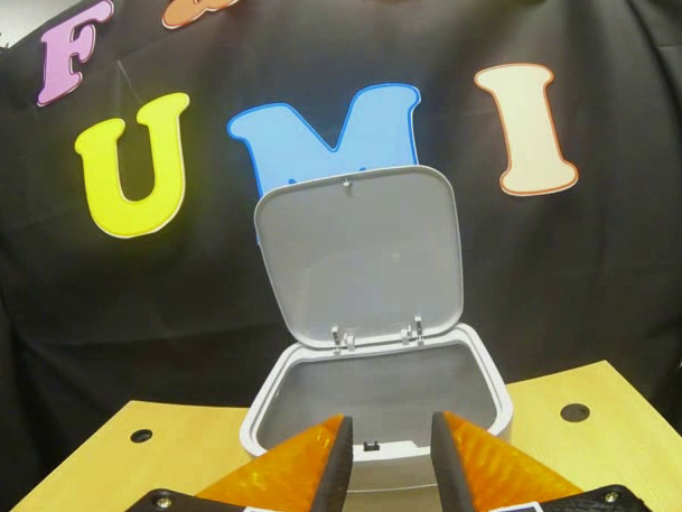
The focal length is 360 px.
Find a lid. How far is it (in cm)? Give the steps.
Pixel: (357, 232)
Edge pixels: (268, 274), (459, 243)
Apparent size = sqrt((459 - 268)**2 + (274 - 243)**2) = 193 px
Actual size ~ 19.4 cm
Depth = focal length * actual size / apparent size = 360 * 19.4 / 193 = 36.2 cm
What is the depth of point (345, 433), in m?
0.127
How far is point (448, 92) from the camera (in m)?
0.566
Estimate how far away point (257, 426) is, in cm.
24.6
